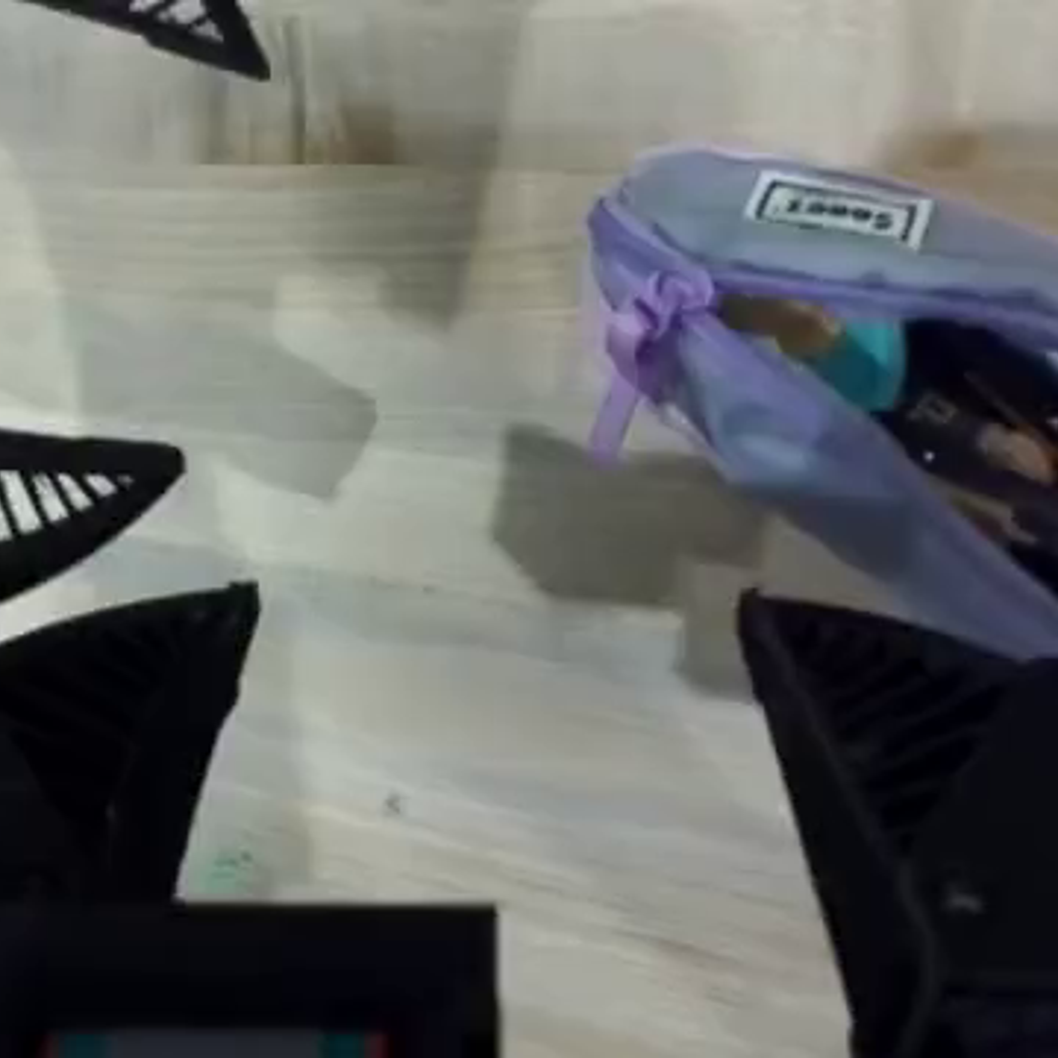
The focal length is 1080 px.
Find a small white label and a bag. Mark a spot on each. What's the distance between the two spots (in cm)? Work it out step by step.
Small white label: at (812, 204), depth: about 24.5 cm
Bag: at (721, 224), depth: about 24.1 cm
Difference in the image plane: about 2.2 cm
Depth difference = 24.5 - 24.1 = 0.4 cm
Straight-line distance = sqrt(difference in the image plane^2 + depth difference^2) = sqrt(2.2^2 + 0.4^2) = 2.2 cm
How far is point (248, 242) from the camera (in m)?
0.365
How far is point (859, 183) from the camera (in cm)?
25.5
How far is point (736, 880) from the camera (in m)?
0.345
